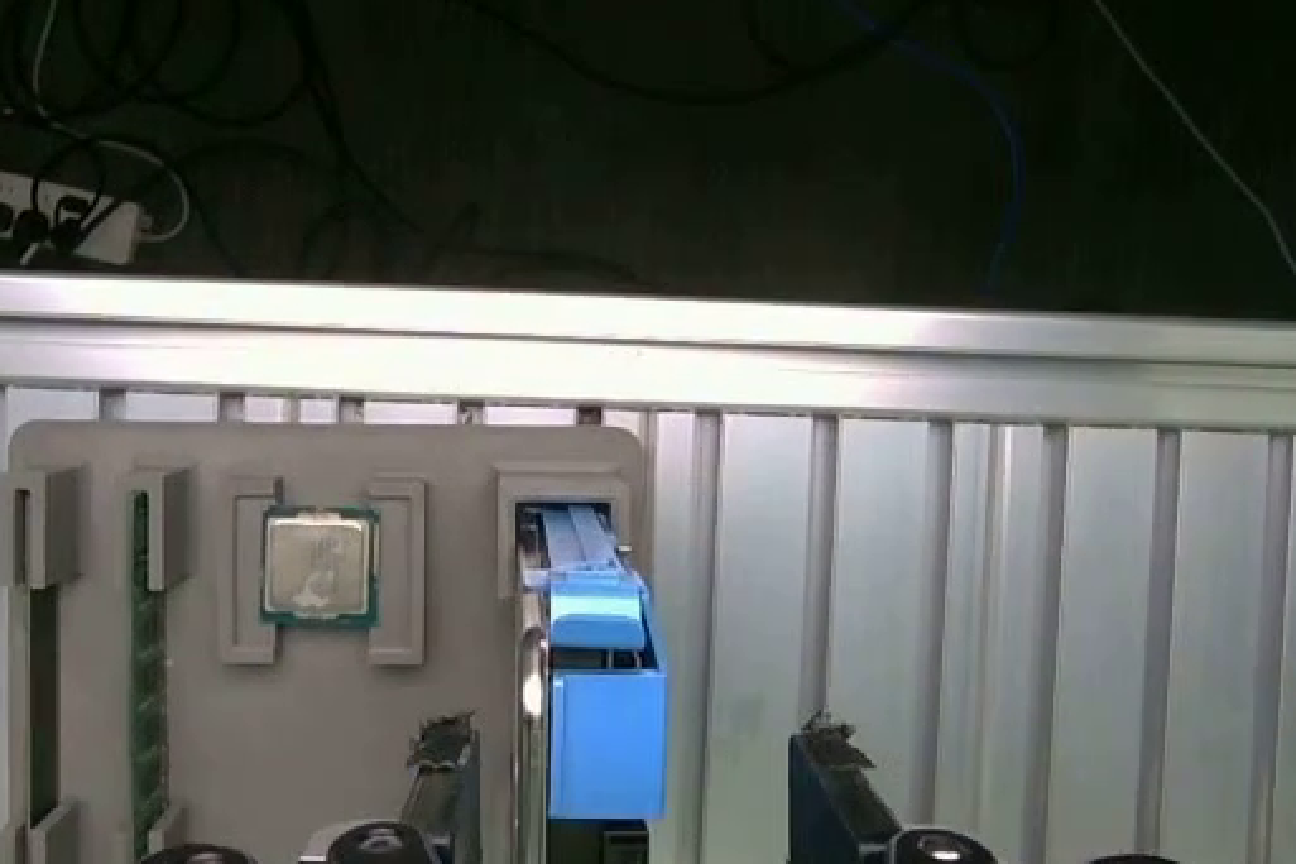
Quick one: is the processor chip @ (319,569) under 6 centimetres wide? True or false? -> true
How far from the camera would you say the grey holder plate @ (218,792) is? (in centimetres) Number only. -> 32.4
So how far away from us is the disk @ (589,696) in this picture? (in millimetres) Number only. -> 175
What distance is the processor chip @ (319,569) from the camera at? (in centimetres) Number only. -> 31.1
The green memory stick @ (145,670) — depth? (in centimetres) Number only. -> 30.4
